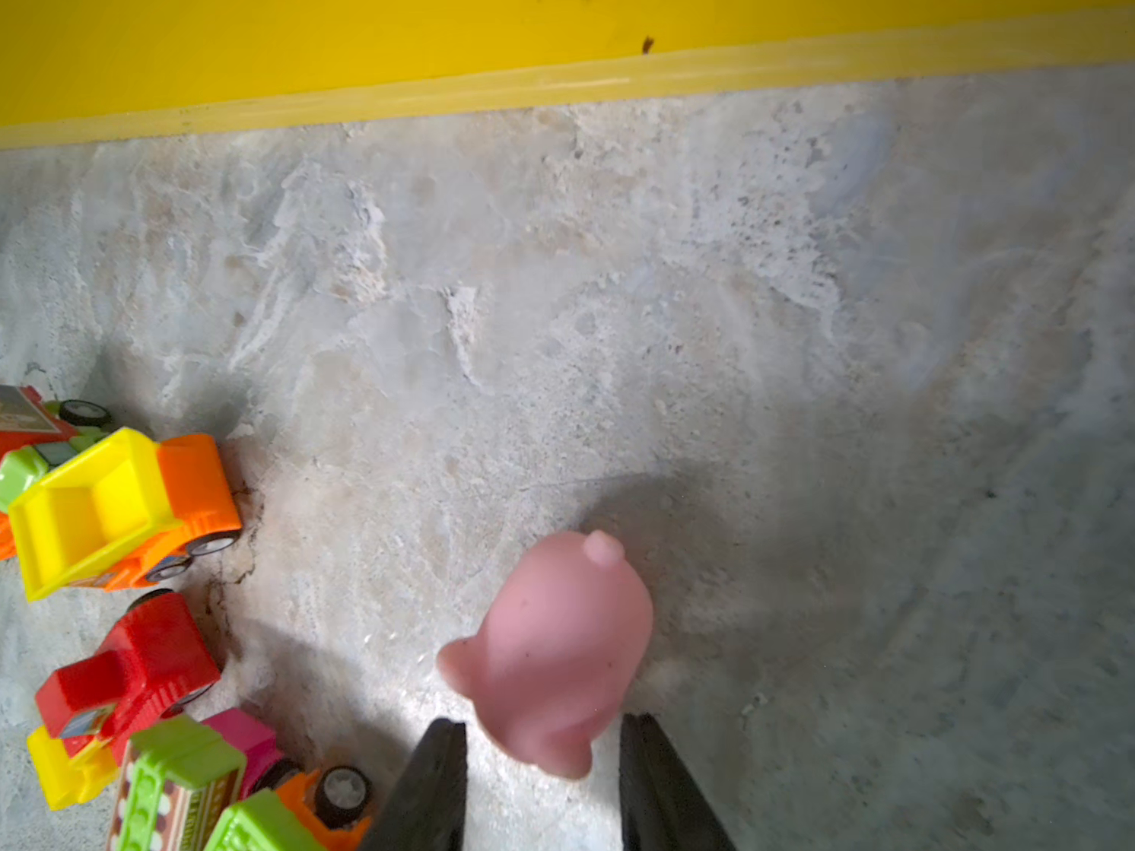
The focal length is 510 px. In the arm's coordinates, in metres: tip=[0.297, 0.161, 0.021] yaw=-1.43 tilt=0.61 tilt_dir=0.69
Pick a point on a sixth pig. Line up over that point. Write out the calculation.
Sixth pig: at (560, 648)
Where the gripper would land: (534, 742)
Error right in the image ≈ 0.005 m
Error up in the image ≈ 0.017 m
Image right, in the arm's axes = (cos(yaw), sin(yaw)) = (cos(-1.43), sin(-1.43)) = (0.140, -0.990)
Image up, in the arm's axes = (-sin(yaw), cos(yaw)) = (0.990, 0.140)
Move = error right × image right + error up × image up = 0.005 × (0.140, -0.990) + 0.017 × (0.990, 0.140) = (0.018, -0.003) m
Target = tip + move = (0.297, 0.161) + (0.018, -0.003) = (0.315, 0.158) m
Length of the move = √(0.018² + (-0.003)²) = 0.018 m
Lined up to begin with (within 0.02 m)? 0.018 < 0.02, so yes
